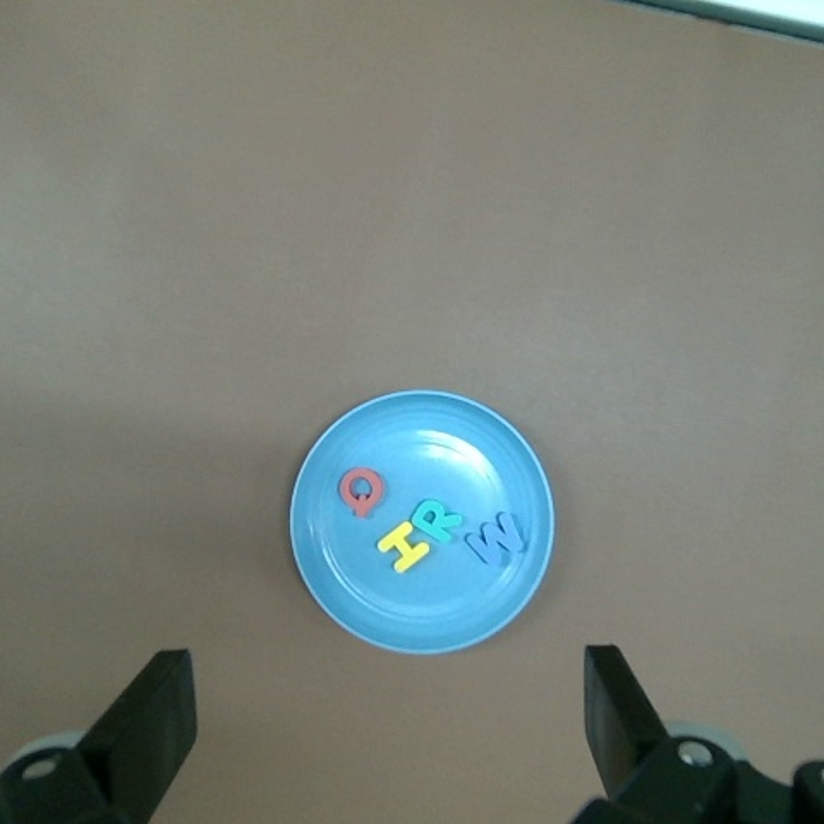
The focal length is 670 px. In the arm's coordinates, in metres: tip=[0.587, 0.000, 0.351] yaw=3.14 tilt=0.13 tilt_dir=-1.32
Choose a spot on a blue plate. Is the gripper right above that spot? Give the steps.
Blue plate: pixel (421, 510)
Where the gripper would land: (432, 496)
Error right in the image ≈ -0.008 m
Error up in the image ≈ -0.010 m
Image right, in the arm's axes = (cos(yaw), sin(yaw)) = (cos(3.14), sin(3.14)) = (-1.000, 0.002)
Image up, in the arm's axes = (-sin(yaw), cos(yaw)) = (-0.002, -1.000)
Move = error right * image right + error up * image up = -0.008 * (-1.000, 0.002) + (-0.010) * (-0.002, -1.000) = (0.008, 0.010) m
Target = tip + move = (0.587, 0.000) + (0.008, 0.010) = (0.595, 0.010) m
Distance to move = sqrt(0.008^2 + 0.010^2) = 0.013 m
Lined up (within 0.02 m)? 0.013 < 0.02, so yes
